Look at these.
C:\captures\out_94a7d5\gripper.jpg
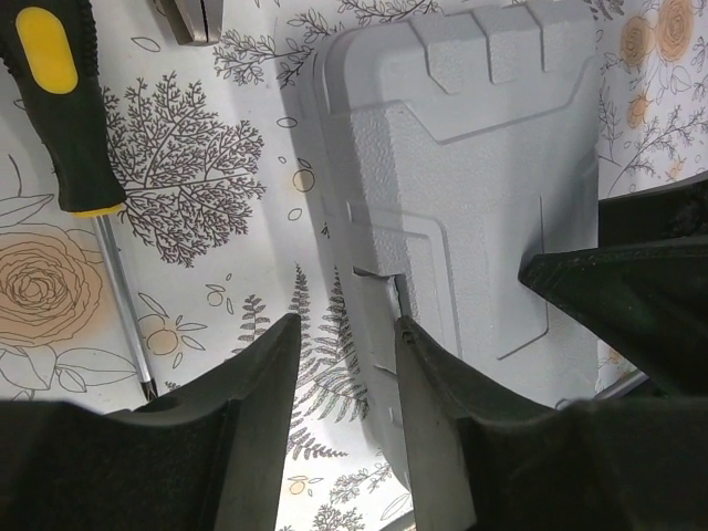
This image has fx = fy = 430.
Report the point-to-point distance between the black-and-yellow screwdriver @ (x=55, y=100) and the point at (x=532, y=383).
Roughly 0.202 meters in a straight line.
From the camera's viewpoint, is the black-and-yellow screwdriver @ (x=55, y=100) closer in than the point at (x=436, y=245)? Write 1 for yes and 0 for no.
1
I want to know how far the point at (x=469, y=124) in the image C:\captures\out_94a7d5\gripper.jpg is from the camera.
Around 0.143 meters.
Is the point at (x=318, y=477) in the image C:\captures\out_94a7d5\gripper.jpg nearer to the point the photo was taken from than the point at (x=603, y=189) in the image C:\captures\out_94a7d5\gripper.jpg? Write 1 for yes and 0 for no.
1
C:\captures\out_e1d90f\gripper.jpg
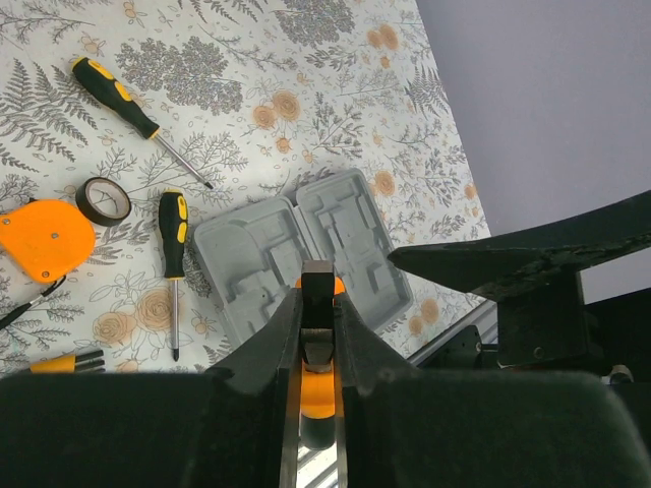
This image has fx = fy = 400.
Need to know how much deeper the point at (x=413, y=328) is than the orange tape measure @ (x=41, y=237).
Just about 0.269 meters.
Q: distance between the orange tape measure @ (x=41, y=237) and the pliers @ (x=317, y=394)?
~0.267 meters
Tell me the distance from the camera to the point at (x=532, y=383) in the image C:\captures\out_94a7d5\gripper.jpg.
It's 0.192 meters away.
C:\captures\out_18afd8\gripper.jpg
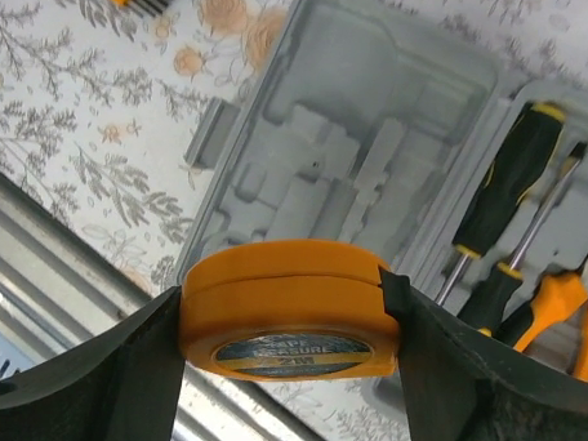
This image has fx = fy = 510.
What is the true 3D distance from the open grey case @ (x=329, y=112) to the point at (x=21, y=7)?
I'd say 0.224 meters.
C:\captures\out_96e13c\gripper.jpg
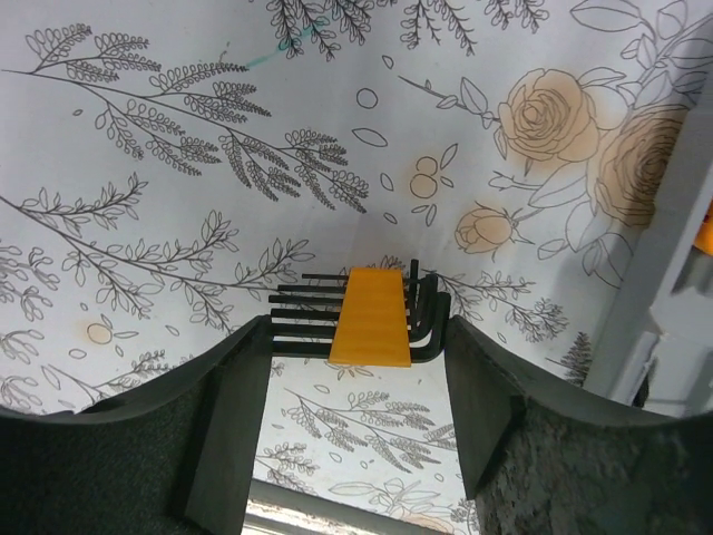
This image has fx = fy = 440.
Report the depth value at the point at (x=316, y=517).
Roughly 0.203 meters.
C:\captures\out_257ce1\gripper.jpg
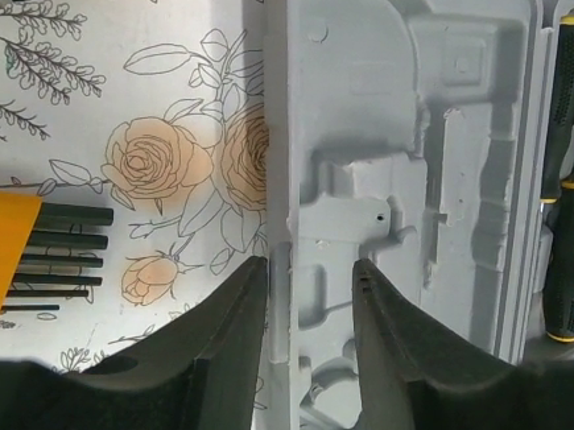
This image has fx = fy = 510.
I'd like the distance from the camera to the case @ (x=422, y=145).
Maybe 0.205 meters.
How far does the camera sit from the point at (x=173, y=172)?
It's about 0.166 meters away.
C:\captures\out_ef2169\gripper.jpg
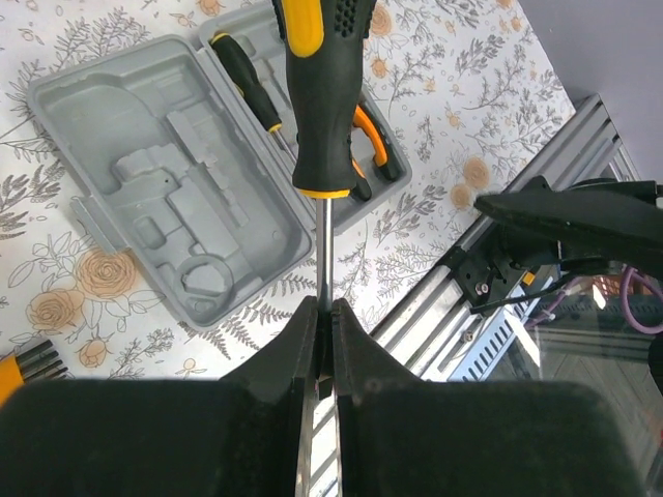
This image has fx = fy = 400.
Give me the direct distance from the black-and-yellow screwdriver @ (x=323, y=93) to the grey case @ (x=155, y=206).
0.238 meters
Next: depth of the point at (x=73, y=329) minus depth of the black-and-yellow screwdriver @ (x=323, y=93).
By about 0.178 meters.
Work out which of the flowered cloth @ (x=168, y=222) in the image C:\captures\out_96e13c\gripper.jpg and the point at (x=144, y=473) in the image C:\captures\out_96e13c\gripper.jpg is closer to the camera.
The point at (x=144, y=473) in the image C:\captures\out_96e13c\gripper.jpg is in front.
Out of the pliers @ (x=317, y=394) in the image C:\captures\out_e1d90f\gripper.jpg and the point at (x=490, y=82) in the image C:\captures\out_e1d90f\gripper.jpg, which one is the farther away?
The point at (x=490, y=82) in the image C:\captures\out_e1d90f\gripper.jpg is more distant.
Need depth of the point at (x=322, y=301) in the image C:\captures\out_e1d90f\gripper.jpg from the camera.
The depth is 0.131 meters.
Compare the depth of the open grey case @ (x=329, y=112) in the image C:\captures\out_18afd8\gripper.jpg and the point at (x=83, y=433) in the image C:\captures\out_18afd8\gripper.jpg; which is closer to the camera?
That's the point at (x=83, y=433) in the image C:\captures\out_18afd8\gripper.jpg.
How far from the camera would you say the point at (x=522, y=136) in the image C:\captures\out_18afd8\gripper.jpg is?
I'd say 0.253 meters.
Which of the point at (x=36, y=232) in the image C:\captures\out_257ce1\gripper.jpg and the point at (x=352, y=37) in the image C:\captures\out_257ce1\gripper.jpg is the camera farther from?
Looks like the point at (x=352, y=37) in the image C:\captures\out_257ce1\gripper.jpg.
